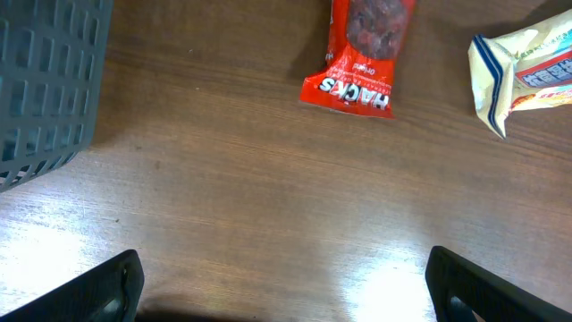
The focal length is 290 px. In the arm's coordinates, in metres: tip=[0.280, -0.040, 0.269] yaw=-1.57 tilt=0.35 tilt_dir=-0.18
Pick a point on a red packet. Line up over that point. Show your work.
Red packet: pixel (349, 88)
Going straight down, the gripper lands at: (272, 162)
Gap right in the image ≈ 0.089 m
Gap up in the image ≈ 0.092 m
Image right, in the arm's axes = (cos(yaw), sin(yaw)) = (cos(-1.57), sin(-1.57)) = (0.001, -1.000)
Image up, in the arm's axes = (-sin(yaw), cos(yaw)) = (1.000, 0.001)
Move = gap right × image right + gap up × image up = 0.089 × (0.001, -1.000) + 0.092 × (1.000, 0.001) = (0.092, -0.089) m
Goal = tip + move = (0.280, -0.040) + (0.092, -0.089) = (0.372, -0.129) m
Distance to move = √(0.092² + (-0.089)²) = 0.128 m
Lined up to begin with (within 0.02 m)? 0.128 ≥ 0.02, so no
